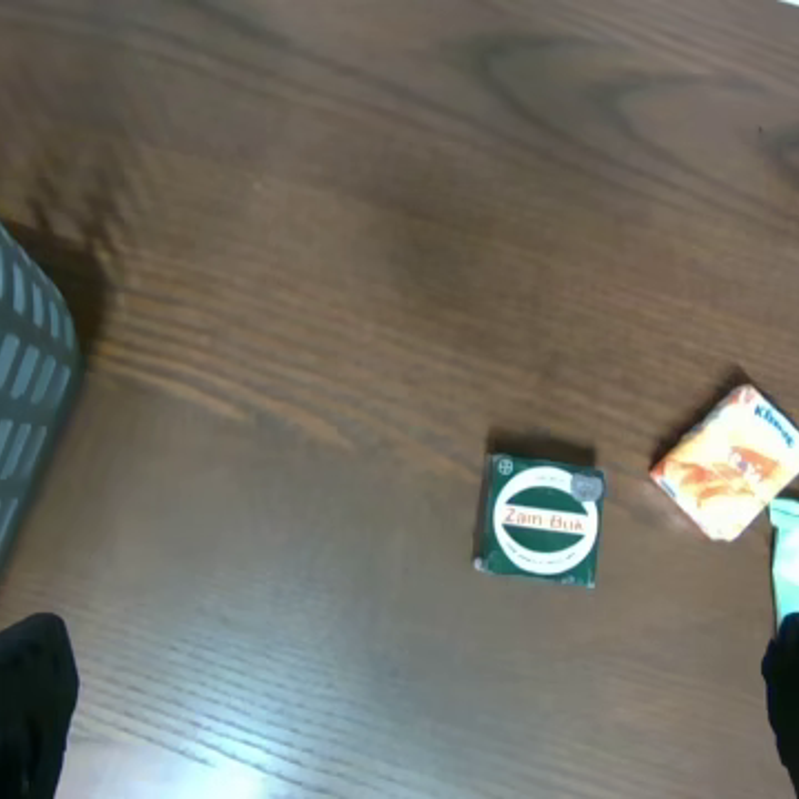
Question: How wide does the orange packet measure in cm? Format: JSON
Answer: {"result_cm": 7.5}

Question: The orange packet — depth in cm? Format: JSON
Answer: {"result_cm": 38.9}

